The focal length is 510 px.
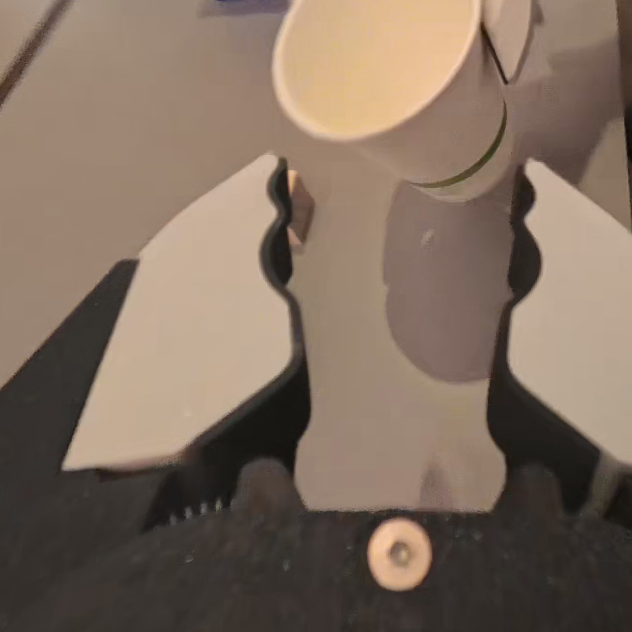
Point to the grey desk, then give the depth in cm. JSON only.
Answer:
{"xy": [137, 92], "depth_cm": 48.6}

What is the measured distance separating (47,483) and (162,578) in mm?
21

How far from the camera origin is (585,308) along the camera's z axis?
78mm

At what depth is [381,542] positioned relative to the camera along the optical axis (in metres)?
0.057

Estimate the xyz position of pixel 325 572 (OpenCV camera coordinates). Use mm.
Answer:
(2, 22, 55)

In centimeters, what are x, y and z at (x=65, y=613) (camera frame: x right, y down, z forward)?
(-2.0, 2.4, 5.6)

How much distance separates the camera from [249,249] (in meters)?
0.095

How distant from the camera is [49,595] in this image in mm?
61

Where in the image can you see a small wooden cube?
(302, 215)

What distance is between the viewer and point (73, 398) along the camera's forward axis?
0.078 meters

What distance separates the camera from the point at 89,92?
50.6 cm

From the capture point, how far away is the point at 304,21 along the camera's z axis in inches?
7.75

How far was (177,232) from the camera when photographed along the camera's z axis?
0.332 ft

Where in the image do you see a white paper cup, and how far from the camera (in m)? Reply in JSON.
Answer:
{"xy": [383, 52], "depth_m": 0.194}
